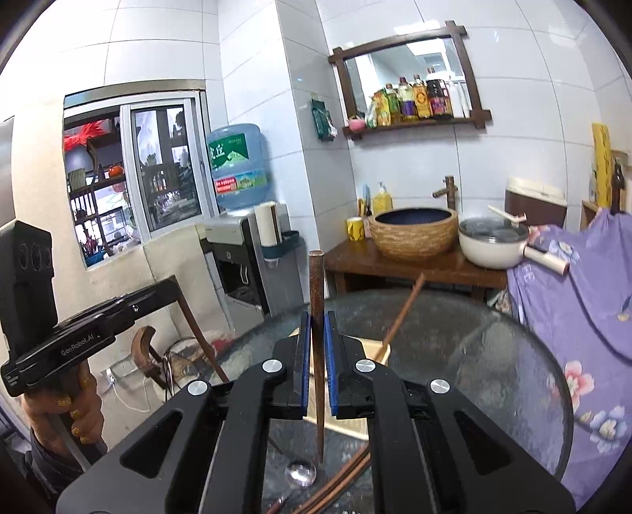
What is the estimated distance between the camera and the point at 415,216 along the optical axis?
42.13 inches

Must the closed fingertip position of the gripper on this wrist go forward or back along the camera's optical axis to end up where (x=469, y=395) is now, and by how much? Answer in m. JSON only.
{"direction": "forward", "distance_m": 0.176}

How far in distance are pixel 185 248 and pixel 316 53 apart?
4.055 ft

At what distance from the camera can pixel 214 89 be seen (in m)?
1.068

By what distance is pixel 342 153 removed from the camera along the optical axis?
3.995 feet

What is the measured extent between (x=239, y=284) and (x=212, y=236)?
0.305 metres

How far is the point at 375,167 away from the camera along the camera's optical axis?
122.2 centimetres

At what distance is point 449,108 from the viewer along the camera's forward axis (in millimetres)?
792

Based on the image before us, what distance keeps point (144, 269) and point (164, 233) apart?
20.5cm

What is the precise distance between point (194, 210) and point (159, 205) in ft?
0.674

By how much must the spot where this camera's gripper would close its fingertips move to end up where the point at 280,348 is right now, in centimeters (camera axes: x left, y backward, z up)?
(1.5, 3.8, 0.0)

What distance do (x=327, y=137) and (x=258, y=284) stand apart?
74.5cm

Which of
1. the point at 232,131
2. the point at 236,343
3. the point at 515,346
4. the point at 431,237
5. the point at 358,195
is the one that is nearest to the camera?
the point at 515,346

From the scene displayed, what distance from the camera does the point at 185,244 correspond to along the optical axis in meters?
1.080

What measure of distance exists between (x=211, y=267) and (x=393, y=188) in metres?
1.047

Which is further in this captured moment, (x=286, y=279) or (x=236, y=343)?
(x=286, y=279)

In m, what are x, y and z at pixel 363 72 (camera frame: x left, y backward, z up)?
(-0.257, -1.026, 0.990)

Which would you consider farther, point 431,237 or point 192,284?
point 192,284

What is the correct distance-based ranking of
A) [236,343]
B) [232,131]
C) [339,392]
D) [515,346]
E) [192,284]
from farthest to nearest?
1. [192,284]
2. [232,131]
3. [236,343]
4. [515,346]
5. [339,392]

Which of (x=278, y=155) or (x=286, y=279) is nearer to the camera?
(x=278, y=155)

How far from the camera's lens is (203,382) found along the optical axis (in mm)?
65

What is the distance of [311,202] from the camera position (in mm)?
1055

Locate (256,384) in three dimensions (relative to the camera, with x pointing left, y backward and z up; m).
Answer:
(0.019, -0.069, -0.041)

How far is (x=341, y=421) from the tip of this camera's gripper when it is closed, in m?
0.275

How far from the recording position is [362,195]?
4.290 ft

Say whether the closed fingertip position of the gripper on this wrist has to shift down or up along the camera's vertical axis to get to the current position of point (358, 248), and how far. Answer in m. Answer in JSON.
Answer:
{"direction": "up", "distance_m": 0.070}

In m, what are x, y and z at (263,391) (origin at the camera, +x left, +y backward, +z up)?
(0.016, -0.066, -0.042)
